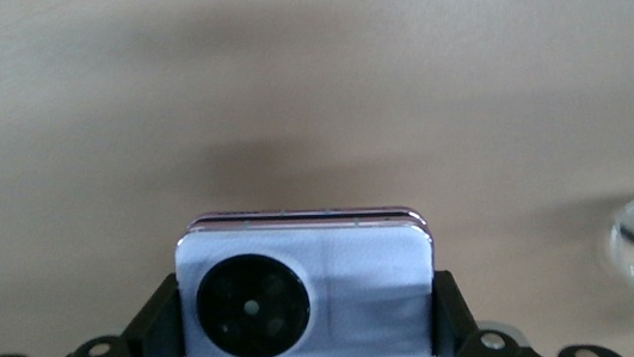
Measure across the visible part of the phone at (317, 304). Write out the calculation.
Real span ≈ 7.3 cm
Endpoints: (182, 304), (431, 304)
Span in pixels = 431 − 182 = 249 px
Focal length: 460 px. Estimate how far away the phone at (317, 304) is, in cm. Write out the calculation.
Depth = focal length × real span ÷ span in pixels = 460 × 7.3 ÷ 249 = 13.5 cm
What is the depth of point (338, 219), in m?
0.14
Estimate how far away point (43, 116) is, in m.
0.28
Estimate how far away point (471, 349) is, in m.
0.10
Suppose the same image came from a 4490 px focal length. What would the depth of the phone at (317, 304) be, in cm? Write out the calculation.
Depth = focal length × real span ÷ span in pixels = 4490 × 7.3 ÷ 249 = 131.6 cm
